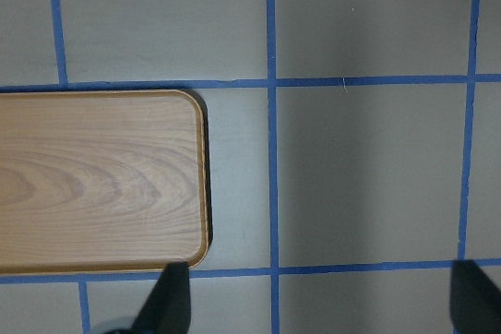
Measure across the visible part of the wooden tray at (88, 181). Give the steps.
True span ≈ 22.4 cm
Edge pixels: (95, 92), (99, 270)
Apparent span = √((99 − 95)² + (270 − 92)²) = 178 px
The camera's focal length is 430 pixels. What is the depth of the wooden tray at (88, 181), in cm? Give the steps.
Depth = focal length × true span / apparent span = 430 × 22.4 / 178 = 54.1 cm
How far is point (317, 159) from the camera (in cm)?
52.8
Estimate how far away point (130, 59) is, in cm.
49.9
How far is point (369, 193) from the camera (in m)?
0.54
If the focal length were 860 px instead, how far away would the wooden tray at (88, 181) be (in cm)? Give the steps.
Depth = focal length × true span / apparent span = 860 × 22.4 / 178 = 108.2 cm
